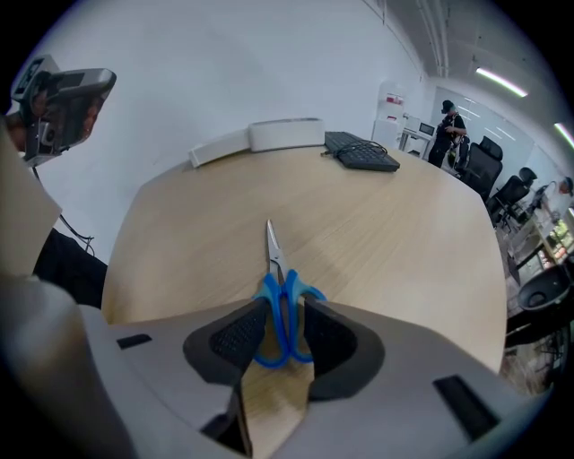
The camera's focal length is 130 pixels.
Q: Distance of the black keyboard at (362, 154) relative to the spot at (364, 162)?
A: 5.0 cm
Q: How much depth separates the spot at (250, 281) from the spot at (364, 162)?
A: 13.4 cm
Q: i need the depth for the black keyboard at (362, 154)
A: 28.5 cm
